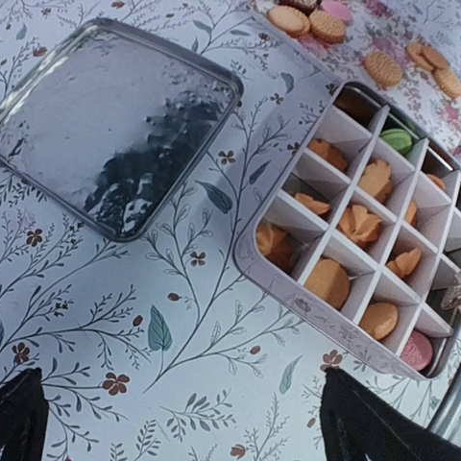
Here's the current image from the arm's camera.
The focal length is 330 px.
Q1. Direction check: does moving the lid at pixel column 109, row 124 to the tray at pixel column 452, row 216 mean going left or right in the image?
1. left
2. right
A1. 2

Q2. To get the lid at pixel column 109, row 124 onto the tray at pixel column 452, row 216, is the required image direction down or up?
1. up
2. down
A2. 2

